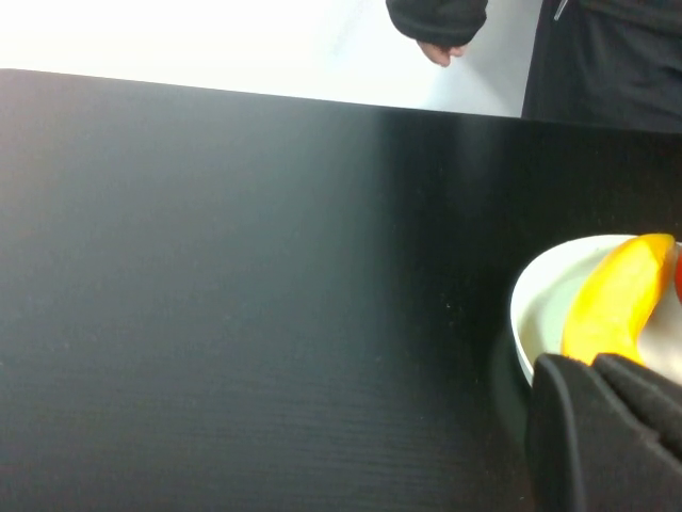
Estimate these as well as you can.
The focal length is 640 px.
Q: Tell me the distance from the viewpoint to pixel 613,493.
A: 6.1 centimetres
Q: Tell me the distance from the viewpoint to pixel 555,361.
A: 10.7 centimetres
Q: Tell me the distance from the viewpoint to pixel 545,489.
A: 10.1 centimetres
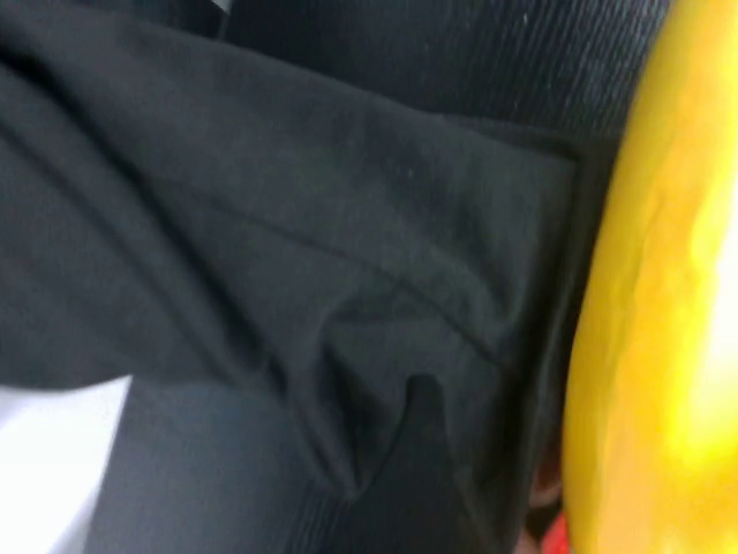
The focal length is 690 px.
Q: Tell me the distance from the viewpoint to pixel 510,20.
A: 31.8 centimetres
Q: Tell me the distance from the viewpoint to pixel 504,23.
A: 32.0 centimetres
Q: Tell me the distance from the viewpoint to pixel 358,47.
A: 34.2 centimetres
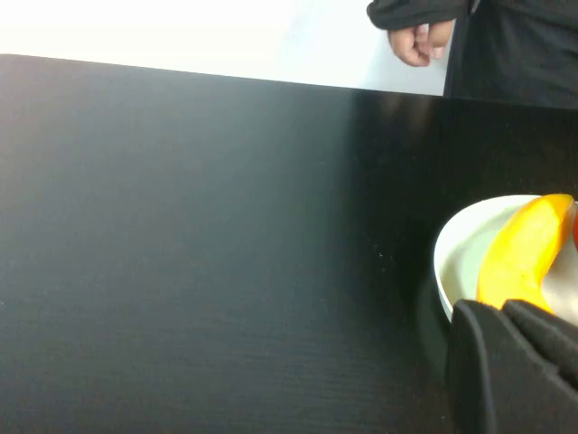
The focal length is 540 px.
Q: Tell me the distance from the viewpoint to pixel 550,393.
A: 7.0 centimetres
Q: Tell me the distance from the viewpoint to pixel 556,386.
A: 7.2 centimetres
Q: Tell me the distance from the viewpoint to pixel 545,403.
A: 6.6 centimetres
